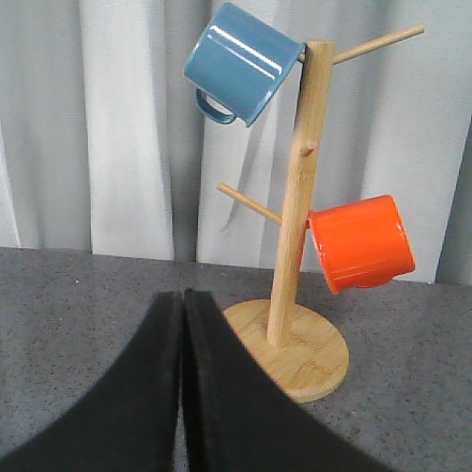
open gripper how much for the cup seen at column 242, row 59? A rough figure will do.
Around 7 cm across.

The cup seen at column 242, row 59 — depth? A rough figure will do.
The depth is 37 cm.

